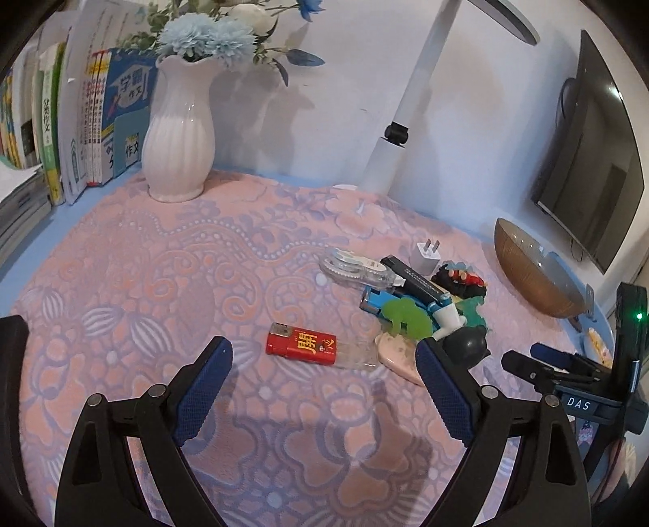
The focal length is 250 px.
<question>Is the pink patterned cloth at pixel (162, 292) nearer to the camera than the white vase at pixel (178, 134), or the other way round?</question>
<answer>pink patterned cloth</answer>
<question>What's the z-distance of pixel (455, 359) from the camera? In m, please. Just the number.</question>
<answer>0.169</answer>
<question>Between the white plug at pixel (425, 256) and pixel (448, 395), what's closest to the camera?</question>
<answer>pixel (448, 395)</answer>
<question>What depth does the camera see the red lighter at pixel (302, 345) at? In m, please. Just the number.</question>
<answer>0.151</answer>
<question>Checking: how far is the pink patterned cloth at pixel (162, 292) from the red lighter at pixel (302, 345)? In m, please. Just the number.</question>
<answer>0.107</answer>
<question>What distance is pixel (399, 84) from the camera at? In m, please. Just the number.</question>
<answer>0.319</answer>
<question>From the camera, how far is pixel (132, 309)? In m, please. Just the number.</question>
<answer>0.132</answer>
